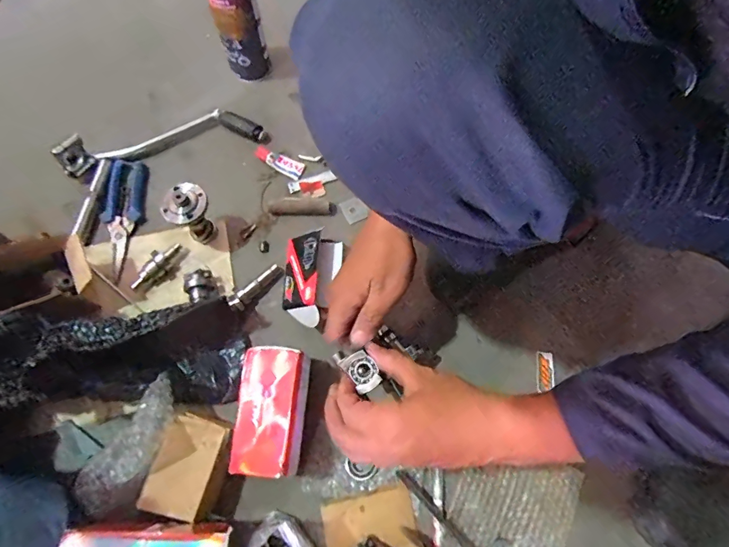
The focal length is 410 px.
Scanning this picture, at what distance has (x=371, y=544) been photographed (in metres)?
0.430

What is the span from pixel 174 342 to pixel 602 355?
52.1cm

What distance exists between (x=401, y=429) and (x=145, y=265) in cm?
39.4

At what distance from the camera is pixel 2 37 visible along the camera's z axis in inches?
32.05

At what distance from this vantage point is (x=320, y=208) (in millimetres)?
589

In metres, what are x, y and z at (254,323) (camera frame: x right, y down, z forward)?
(-0.140, 0.063, 0.524)

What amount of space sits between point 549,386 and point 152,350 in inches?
18.96

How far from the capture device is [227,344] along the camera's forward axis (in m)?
0.507

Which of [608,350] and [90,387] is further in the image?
[608,350]

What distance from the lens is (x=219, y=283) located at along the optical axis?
546 mm

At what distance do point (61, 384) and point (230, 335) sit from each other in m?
0.175

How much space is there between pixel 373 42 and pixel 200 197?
34.3cm

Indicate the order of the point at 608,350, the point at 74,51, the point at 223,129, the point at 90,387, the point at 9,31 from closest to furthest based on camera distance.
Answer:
the point at 90,387 < the point at 608,350 < the point at 223,129 < the point at 9,31 < the point at 74,51

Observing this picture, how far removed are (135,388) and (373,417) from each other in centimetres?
29.6

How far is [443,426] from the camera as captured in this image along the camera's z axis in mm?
314

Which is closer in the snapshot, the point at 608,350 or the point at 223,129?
the point at 608,350

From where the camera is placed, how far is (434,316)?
525 millimetres

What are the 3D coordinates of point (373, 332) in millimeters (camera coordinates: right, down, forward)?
(9, 54, 382)

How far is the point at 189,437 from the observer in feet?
1.410

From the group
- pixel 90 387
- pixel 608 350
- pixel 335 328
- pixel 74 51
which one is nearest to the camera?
pixel 335 328

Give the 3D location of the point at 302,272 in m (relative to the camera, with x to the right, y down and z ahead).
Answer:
(-0.073, -0.001, 0.482)

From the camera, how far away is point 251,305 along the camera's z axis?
52.8cm
